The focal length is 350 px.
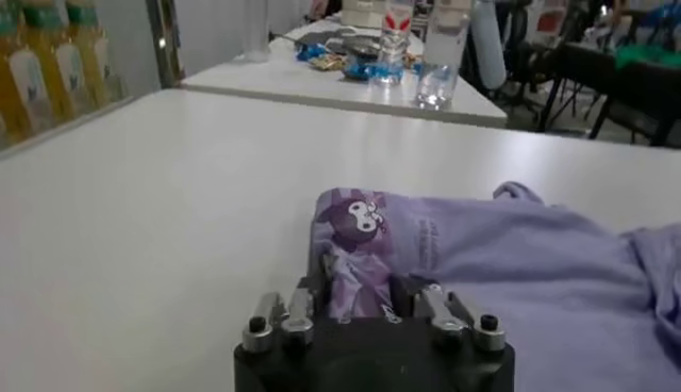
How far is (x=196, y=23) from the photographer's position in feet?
6.88

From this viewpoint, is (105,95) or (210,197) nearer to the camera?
(210,197)

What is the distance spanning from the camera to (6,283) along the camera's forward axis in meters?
0.21

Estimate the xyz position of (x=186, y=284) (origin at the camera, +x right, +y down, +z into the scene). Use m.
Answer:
(-0.094, 0.051, 0.213)

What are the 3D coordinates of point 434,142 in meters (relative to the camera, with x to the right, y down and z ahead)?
(0.106, -0.067, 0.396)

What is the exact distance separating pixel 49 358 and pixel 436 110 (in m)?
0.47

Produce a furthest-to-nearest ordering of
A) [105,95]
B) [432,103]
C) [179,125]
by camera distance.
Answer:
[105,95] > [432,103] > [179,125]

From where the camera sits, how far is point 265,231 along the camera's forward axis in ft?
0.84

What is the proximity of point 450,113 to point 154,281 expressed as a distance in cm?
41.6

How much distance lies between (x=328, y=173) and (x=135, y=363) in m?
0.21

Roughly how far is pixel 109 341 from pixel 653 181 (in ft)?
1.50

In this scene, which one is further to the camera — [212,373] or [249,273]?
[249,273]

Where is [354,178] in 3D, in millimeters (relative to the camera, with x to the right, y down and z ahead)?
(13, -21, 324)

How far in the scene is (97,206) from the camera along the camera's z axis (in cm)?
27.9

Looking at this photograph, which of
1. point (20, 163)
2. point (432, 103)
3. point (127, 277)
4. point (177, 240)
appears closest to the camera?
point (127, 277)

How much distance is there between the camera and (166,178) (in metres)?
0.32

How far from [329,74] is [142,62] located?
14.13 inches

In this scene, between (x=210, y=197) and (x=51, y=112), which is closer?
(x=210, y=197)

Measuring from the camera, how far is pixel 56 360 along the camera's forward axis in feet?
0.56

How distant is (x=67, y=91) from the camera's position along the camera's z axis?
0.54 metres

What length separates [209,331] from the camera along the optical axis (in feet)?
0.61

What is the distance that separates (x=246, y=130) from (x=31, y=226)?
22.1 centimetres

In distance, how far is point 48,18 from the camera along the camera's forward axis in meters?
0.53
